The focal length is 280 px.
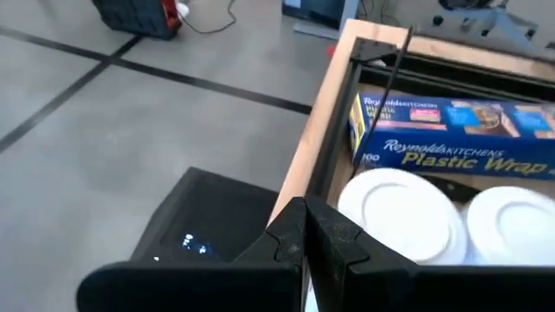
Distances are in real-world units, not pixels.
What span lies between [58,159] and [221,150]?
741 millimetres

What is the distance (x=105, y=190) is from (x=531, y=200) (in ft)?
4.487

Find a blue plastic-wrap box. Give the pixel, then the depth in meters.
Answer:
[451,130], 0.258 meters

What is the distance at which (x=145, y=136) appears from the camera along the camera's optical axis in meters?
1.380

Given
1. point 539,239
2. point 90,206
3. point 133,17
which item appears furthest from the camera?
point 133,17

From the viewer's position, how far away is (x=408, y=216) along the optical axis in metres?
0.097

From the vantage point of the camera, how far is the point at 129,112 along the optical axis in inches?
58.27

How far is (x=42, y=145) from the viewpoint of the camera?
1.327 m

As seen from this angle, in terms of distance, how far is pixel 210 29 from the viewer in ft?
6.694

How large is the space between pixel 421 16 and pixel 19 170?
2559 mm

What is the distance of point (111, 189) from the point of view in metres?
1.192

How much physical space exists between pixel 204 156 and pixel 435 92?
1106 millimetres

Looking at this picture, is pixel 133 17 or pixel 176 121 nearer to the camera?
pixel 176 121

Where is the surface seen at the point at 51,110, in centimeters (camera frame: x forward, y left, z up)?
(147.8, 118.8, 24.1)

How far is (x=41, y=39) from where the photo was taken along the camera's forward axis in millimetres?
1887

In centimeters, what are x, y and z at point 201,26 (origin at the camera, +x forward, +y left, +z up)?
(205.3, 55.4, 94.1)

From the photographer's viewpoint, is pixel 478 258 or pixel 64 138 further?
pixel 64 138

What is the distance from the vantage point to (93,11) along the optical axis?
6.981 ft
